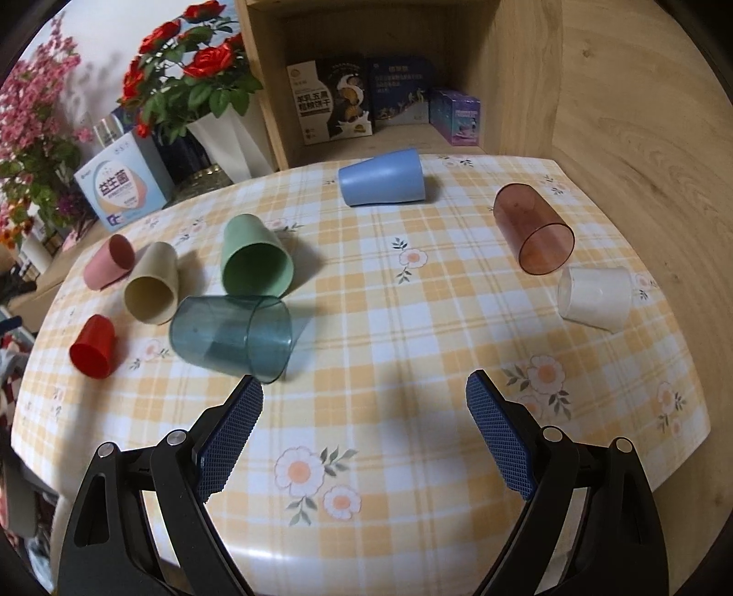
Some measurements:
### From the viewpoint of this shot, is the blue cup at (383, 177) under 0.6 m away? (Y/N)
Y

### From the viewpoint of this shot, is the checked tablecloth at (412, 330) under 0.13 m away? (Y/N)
N

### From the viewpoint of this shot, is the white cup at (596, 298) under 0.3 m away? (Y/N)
Y

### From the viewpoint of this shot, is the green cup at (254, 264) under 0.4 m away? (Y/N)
Y

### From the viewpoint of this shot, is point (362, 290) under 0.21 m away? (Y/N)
N

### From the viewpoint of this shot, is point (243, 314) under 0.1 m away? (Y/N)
N

